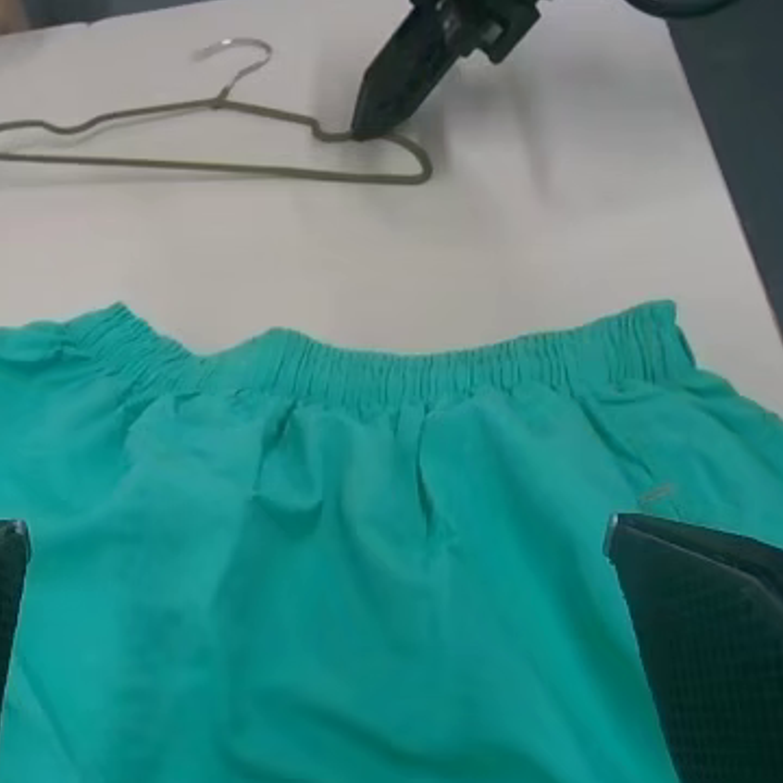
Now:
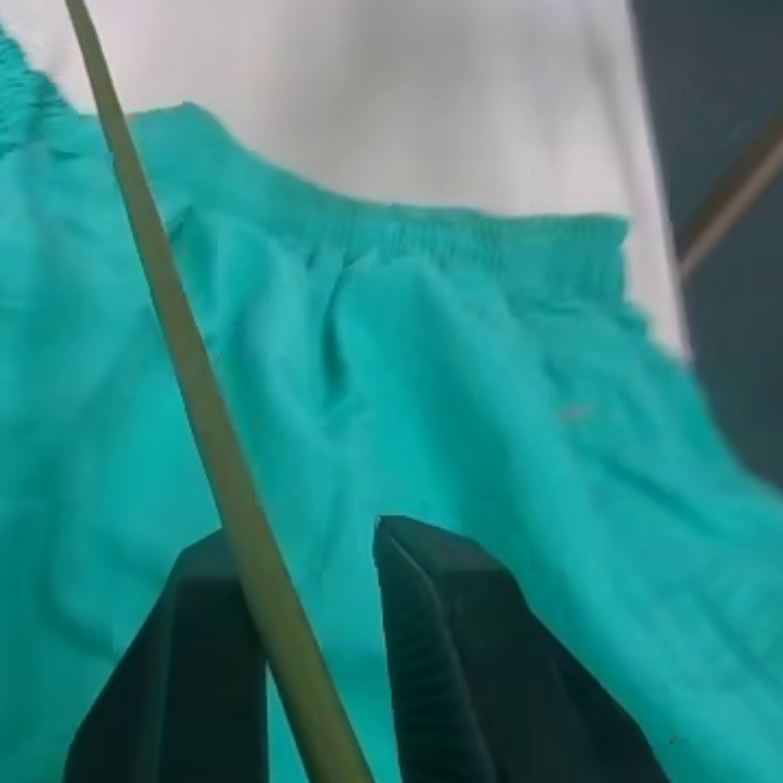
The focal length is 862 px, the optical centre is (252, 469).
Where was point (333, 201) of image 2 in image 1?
[408, 365]
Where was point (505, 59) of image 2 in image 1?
[564, 179]
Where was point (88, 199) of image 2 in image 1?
[206, 427]
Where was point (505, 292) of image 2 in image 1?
[570, 399]
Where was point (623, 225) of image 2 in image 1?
[669, 307]
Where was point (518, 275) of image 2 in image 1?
[581, 380]
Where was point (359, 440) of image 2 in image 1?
[453, 564]
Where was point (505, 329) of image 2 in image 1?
[567, 434]
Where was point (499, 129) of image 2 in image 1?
[566, 245]
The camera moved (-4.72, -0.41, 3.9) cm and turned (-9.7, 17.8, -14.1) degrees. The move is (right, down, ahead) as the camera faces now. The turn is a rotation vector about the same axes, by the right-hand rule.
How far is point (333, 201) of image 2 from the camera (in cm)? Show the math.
Match in image 1: (408, 365)
Lens distortion: small
Corrected for the turn = (408, 365) rotated by (9.7, -17.8, 14.1) degrees = (180, 224)
Parallax in x = 180 − 333 = -153 px
Pixels from centre = 180 − 252 = -72 px
Depth = (focal length × move right − pixels from centre × move ahead) / parallax = (862 × (-4.72) − (-72) × 3.9) / (-153) = (-4068.64 − (-280.8)) / (-153) = -3787.84 / (-153) = 24.8 cm
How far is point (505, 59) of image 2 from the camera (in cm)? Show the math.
Match in image 1: (564, 179)
Lens distortion: small
Corrected for the turn = (564, 179) rotated by (9.7, -17.8, 14.1) degrees = (373, 89)
Parallax in x = 373 − 505 = -132 px
Pixels from centre = 373 − 252 = 121 px
Depth = (focal length × move right − pixels from centre × move ahead) / parallax = (862 × (-4.72) − 121 × 3.9) / (-132) = (-4068.64 − 471.9) / (-132) = -4540.54 / (-132) = 34.4 cm
